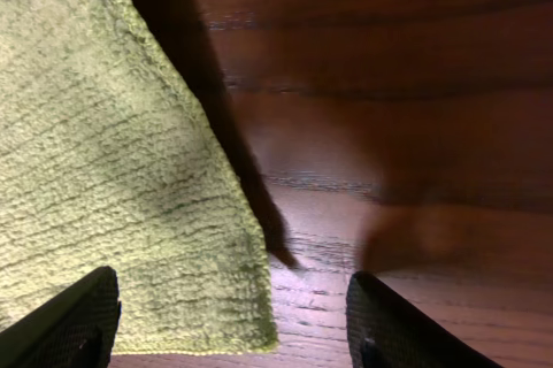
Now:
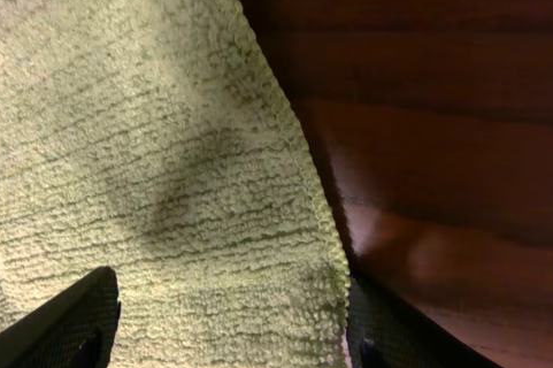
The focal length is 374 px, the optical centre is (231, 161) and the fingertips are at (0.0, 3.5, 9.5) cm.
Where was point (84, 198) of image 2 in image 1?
[38, 186]
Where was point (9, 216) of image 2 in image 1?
out of view
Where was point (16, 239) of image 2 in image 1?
out of view
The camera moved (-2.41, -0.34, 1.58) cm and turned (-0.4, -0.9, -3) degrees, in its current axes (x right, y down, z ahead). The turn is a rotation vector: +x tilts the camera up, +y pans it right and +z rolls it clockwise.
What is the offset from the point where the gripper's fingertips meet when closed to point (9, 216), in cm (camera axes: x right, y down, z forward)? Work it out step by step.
Match in image 1: out of view, so can't triangulate
Estimated depth ≈ 12.5 cm
Right of the camera = (x - centre x) · depth / focal length = (9 - 231) · 12.5 / 374 = -7.4 cm
Down from the camera = (y - centre y) · depth / focal length = (216 - 161) · 12.5 / 374 = 1.8 cm
Offset = (right, down, depth) - fingertips = (-7.4, 1.8, 12.5) - (0.0, 3.5, 9.5) = (-7.4, -1.7, 3.0) cm
Between the fingers? no
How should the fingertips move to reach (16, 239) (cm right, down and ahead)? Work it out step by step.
Match in image 1: out of view, so can't triangulate
Estimated depth ≈ 12.7 cm
Right of the camera = (x - centre x) · depth / focal length = (16 - 231) · 12.7 / 374 = -7.3 cm
Down from the camera = (y - centre y) · depth / focal length = (239 - 161) · 12.7 / 374 = 2.6 cm
Offset = (right, down, depth) - fingertips = (-7.3, 2.6, 12.7) - (0.0, 3.5, 9.5) = (-7.3, -0.9, 3.2) cm
Between the fingers? no
